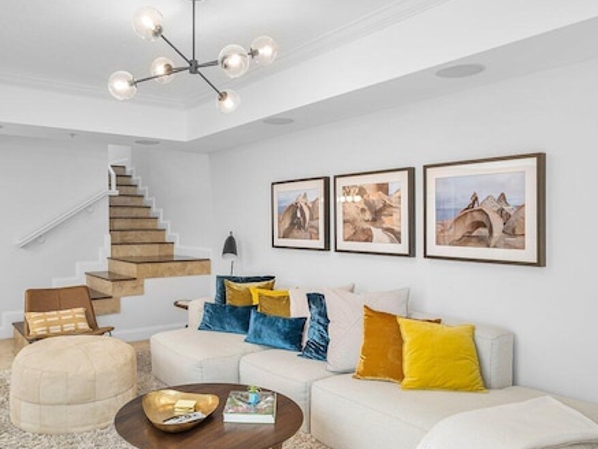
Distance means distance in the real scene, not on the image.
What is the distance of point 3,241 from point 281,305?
3512 millimetres

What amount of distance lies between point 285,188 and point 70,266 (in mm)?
3014

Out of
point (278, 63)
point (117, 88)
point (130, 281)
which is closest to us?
point (117, 88)

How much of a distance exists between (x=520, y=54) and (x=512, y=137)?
0.56 meters

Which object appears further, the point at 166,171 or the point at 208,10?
the point at 166,171

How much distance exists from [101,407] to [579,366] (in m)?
2.81

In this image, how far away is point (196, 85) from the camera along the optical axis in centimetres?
439

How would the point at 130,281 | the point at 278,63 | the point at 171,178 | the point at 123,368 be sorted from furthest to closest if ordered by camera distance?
the point at 171,178, the point at 130,281, the point at 278,63, the point at 123,368

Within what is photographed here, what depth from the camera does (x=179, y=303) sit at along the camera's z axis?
16.8 feet

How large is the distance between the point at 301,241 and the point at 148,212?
3459 millimetres

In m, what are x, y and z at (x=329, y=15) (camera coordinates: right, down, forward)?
(0.17, -1.25, 3.10)

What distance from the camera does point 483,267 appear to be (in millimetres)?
3336

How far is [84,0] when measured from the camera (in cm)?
273

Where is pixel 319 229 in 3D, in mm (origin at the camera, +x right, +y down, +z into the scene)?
(171, 45, 4461)

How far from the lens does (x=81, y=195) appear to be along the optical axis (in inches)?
235

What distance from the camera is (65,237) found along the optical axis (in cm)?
587

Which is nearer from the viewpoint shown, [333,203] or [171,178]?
[333,203]

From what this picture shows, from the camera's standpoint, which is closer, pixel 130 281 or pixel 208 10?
pixel 208 10

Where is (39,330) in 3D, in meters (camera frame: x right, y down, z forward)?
(-2.21, 0.90, 4.06)

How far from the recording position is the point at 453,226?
3.44m

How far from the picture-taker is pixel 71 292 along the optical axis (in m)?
4.53

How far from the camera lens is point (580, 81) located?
2917mm

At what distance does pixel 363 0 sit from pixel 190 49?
1.29 meters
